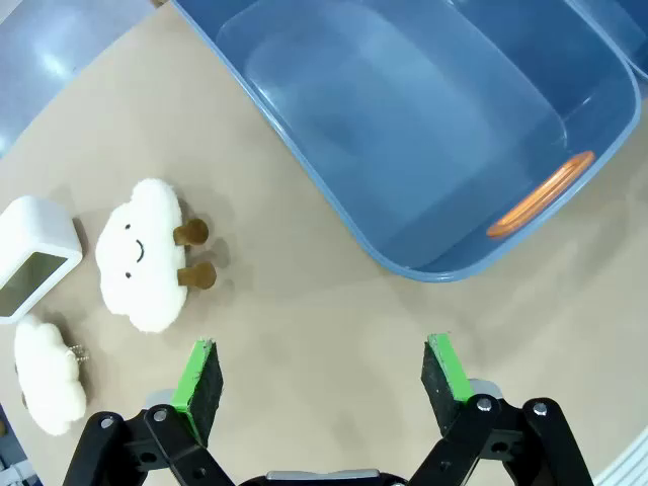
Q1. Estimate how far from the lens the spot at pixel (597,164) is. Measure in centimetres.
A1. 13.8cm

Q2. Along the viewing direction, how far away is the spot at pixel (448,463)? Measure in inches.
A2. 2.9in

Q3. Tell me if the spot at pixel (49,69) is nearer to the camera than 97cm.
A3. no

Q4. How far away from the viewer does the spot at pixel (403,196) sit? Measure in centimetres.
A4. 24.3cm

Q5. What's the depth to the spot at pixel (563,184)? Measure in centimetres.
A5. 15.5cm

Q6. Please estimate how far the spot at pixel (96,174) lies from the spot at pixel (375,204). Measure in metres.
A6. 0.239m

